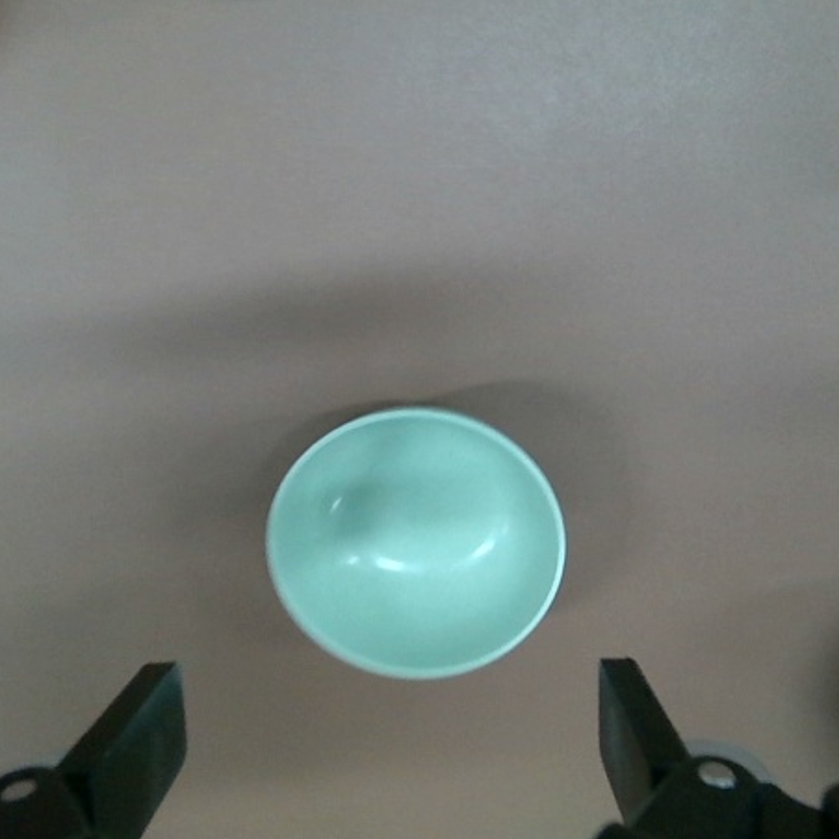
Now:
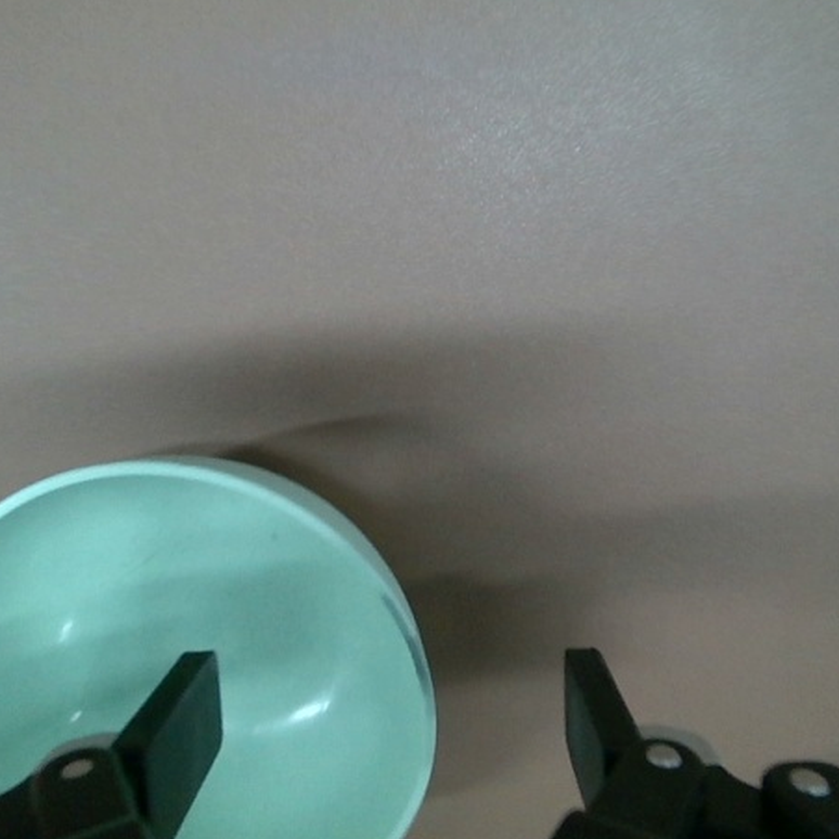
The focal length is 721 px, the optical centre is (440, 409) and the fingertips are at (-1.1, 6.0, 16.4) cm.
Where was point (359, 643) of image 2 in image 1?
[516, 506]
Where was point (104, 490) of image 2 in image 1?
[360, 432]
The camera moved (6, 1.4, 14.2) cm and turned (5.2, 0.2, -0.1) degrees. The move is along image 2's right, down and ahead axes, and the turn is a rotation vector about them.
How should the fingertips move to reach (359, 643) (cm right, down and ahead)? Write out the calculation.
Match in image 1: (516, 506)
Lens distortion: small
Without the rotation = (516, 506) rotated by (-5.2, -0.2, 0.1) degrees = (514, 574)
Shift in x = 514 - 359 = 155 px
Pixels from centre = 514 - 440 = 74 px
Depth = (focal length * move right - pixels from centre * move ahead) / shift = (721 * 6 - 74 * 14.2) / 155 = (4326 - 1050.8) / 155 = 3275.2 / 155 = 21.1 cm
Right of the camera = (x - centre x) * depth / focal length = (359 - 440) * 21.1 / 721 = -2.4 cm
Down from the camera = (y - centre y) * depth / focal length = (643 - 409) * 21.1 / 721 = 6.8 cm
Offset = (right, down, depth) - fingertips = (-2.4, 6.8, 21.1) - (-1.1, 6.0, 16.4) = (-1.3, 0.8, 4.7) cm
Between the fingers? no
